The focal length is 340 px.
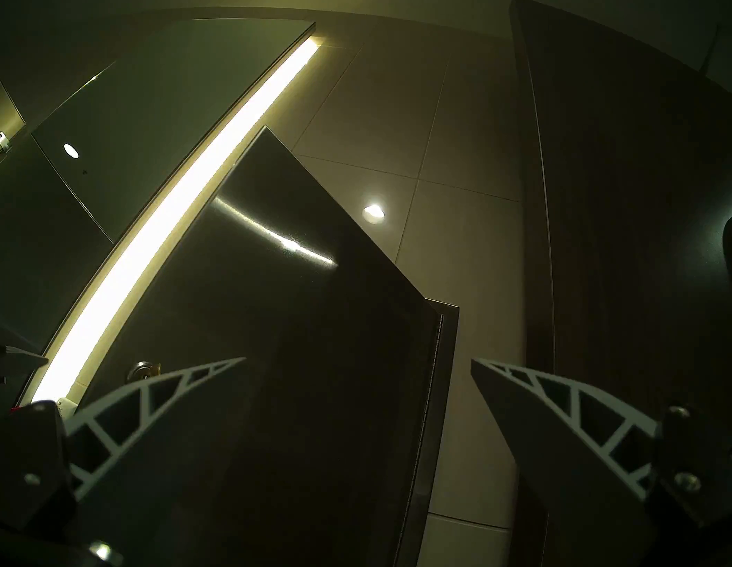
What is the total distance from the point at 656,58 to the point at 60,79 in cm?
196.0

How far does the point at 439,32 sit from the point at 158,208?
3.751ft

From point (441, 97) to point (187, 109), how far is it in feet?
2.214

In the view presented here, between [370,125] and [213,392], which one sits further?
[370,125]

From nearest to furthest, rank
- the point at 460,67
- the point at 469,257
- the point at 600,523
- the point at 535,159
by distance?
1. the point at 600,523
2. the point at 535,159
3. the point at 469,257
4. the point at 460,67

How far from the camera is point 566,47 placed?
0.628 metres

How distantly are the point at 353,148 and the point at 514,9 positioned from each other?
0.573 meters

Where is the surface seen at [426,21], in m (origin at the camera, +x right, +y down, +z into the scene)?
(0.230, -0.988, 1.145)

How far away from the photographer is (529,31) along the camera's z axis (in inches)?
25.58

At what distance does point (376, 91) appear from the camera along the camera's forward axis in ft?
2.932

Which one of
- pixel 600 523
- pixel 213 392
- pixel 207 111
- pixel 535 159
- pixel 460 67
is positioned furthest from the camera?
pixel 460 67

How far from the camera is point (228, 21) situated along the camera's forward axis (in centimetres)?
106.2

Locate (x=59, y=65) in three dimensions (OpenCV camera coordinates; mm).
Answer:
(-1256, -887, 1042)

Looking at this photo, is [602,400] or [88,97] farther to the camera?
[88,97]

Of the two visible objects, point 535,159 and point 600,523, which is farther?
point 535,159

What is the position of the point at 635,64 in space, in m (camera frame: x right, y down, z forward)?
(0.639, -0.511, 0.646)

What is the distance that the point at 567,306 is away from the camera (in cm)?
30.8

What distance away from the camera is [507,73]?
99.1cm

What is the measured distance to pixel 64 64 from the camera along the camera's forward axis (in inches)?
40.89

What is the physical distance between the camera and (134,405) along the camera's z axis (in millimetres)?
71

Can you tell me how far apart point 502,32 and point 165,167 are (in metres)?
1.239

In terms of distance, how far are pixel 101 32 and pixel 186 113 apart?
1110 millimetres

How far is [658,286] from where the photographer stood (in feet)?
1.071
